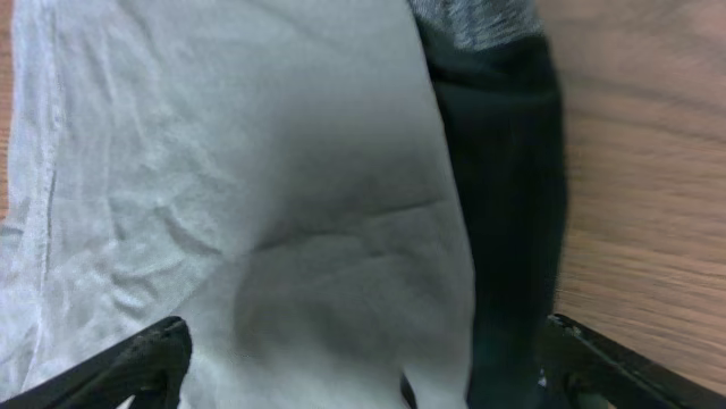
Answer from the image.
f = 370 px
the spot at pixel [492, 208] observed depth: 6.4in
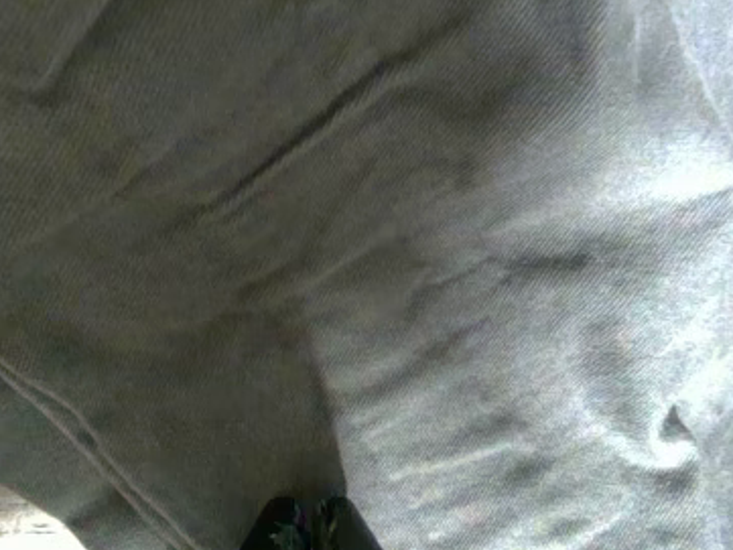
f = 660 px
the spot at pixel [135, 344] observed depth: 3.8in
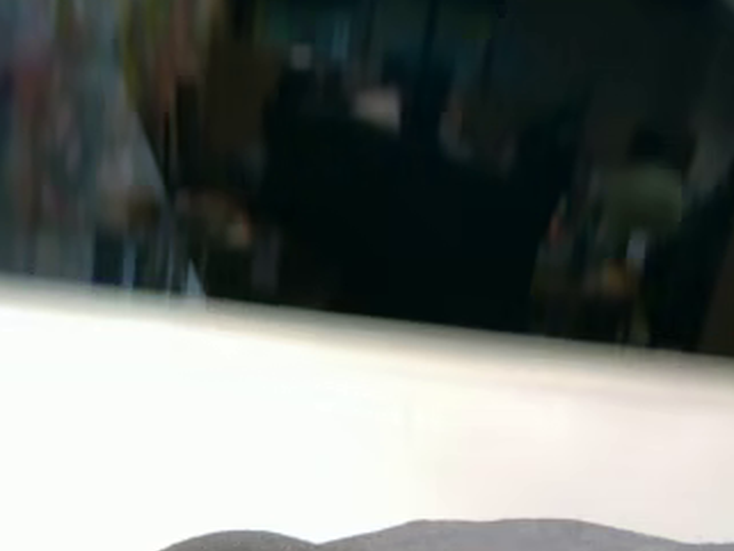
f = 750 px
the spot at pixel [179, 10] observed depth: 22.5in
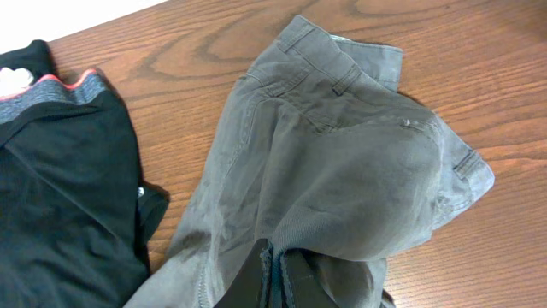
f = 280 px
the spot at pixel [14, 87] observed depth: 14.5in
